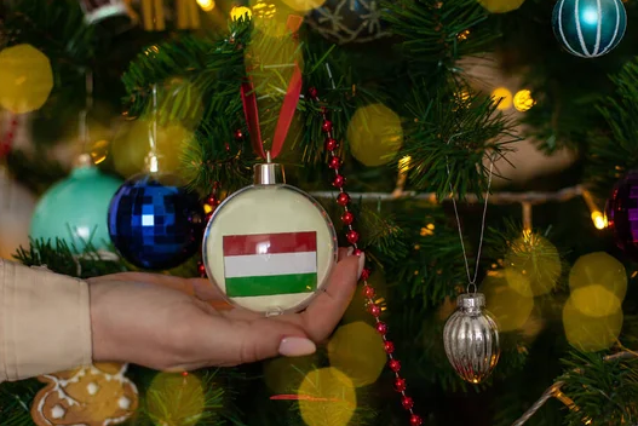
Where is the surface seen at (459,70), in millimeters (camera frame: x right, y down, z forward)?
(129, -131, 660)

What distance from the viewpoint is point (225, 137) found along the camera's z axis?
0.63 m

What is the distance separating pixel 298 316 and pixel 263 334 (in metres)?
0.05

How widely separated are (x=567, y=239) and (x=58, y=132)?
0.76 m

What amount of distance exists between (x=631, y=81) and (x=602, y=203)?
17cm

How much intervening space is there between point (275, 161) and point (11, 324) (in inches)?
10.0

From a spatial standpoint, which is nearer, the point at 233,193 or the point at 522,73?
the point at 233,193

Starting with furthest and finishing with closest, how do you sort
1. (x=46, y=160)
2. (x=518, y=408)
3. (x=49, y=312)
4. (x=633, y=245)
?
(x=46, y=160)
(x=518, y=408)
(x=633, y=245)
(x=49, y=312)

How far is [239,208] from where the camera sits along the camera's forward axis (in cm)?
56

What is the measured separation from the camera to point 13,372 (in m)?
0.54

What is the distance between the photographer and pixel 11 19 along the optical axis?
34.9 inches

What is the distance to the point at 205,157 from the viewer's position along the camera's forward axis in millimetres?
604

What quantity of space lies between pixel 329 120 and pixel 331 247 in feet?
0.41

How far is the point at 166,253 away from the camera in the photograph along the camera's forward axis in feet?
2.12

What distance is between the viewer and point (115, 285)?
1.80 ft

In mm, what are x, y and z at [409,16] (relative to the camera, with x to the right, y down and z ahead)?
(75, -162, 592)

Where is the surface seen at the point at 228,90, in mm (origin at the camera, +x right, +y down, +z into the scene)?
(-75, -102, 597)

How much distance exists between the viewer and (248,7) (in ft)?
2.20

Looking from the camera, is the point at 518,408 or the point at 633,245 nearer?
the point at 633,245

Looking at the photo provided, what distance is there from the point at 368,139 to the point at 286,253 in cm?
16

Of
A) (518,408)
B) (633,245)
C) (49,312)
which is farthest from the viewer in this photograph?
(518,408)

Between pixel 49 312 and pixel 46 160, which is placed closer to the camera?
pixel 49 312

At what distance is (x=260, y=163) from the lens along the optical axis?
588 millimetres
